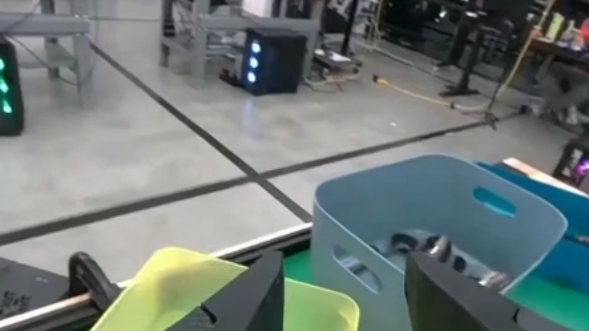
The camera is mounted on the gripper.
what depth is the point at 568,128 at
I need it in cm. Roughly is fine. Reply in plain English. Along the camera's viewing axis, the point at 568,128 is 389 centimeters out.
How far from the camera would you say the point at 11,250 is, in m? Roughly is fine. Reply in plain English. The camera sees the point at 11,250 at a depth of 1.55 meters.
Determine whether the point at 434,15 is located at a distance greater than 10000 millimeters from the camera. No
